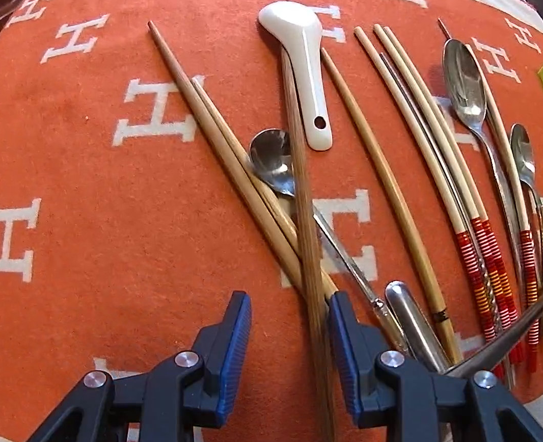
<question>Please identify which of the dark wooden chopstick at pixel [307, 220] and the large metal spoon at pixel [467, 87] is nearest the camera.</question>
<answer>the dark wooden chopstick</answer>
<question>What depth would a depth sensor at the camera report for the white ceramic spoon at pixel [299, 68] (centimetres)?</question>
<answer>about 15.9 centimeters</answer>
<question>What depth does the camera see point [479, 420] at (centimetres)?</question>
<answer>about 4.9 centimeters</answer>
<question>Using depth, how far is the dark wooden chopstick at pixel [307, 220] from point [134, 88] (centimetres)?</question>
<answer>about 12.5 centimeters</answer>
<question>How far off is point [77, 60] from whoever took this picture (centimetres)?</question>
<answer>about 16.4 centimeters</answer>
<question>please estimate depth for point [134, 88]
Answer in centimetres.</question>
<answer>about 16.0 centimeters</answer>
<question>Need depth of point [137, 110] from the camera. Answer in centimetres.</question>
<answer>about 15.6 centimeters</answer>
